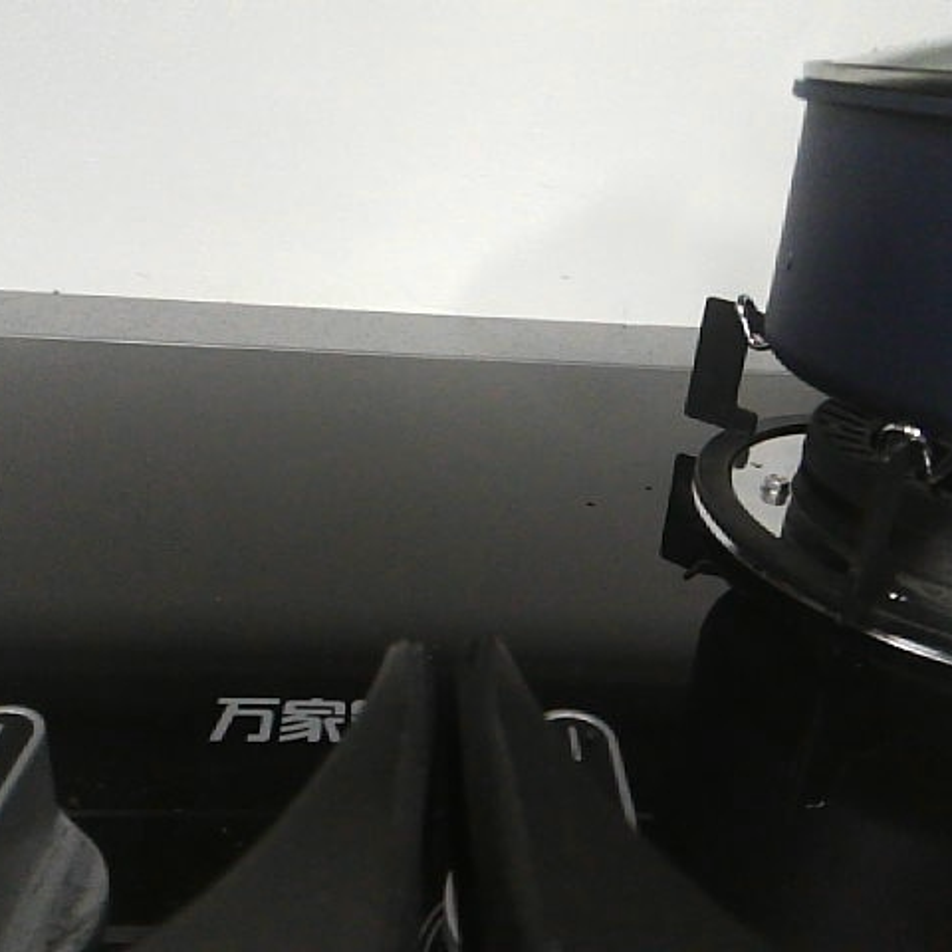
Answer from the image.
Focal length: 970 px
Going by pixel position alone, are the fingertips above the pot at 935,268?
no
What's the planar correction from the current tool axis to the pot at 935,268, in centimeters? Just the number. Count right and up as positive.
[12.8, 2.3]
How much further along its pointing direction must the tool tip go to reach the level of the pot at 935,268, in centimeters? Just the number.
15.4
